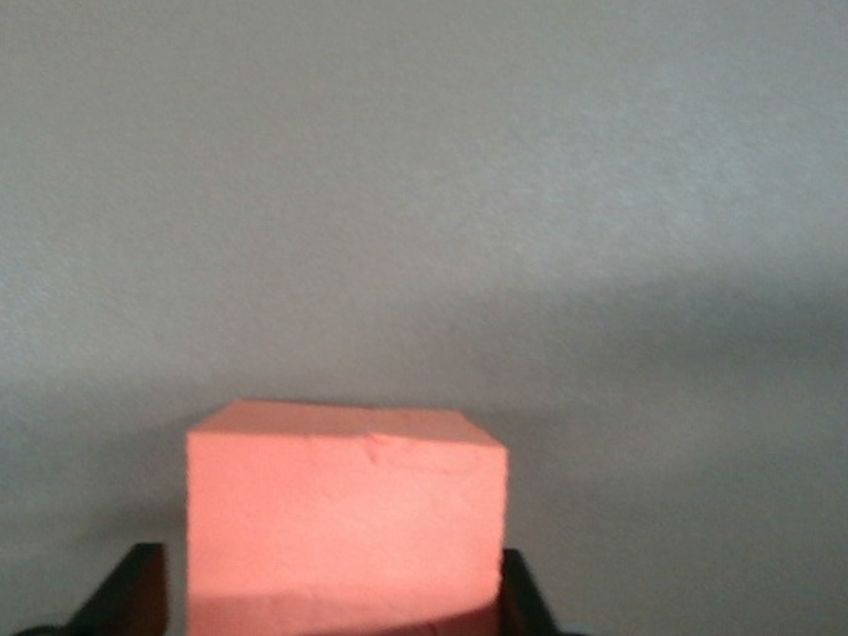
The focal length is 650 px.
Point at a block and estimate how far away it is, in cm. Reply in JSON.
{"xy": [347, 526], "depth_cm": 13.1}
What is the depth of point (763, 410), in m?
0.184
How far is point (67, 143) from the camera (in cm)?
17.2
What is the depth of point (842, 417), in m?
0.185
